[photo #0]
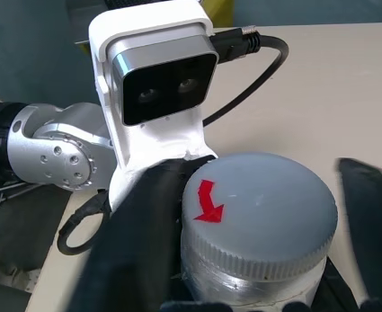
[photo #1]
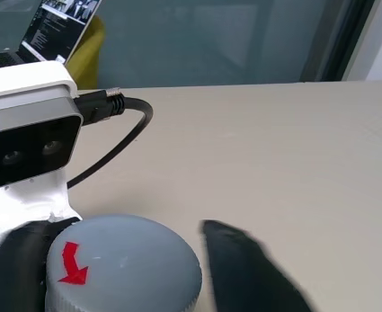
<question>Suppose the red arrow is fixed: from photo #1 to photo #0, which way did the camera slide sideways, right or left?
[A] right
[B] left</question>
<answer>B</answer>
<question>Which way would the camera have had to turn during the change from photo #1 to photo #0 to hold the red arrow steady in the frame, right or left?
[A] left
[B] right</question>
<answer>B</answer>
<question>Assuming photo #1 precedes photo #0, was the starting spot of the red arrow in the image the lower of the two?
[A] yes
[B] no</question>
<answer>A</answer>
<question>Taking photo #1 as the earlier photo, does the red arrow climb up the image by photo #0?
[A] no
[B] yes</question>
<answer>B</answer>
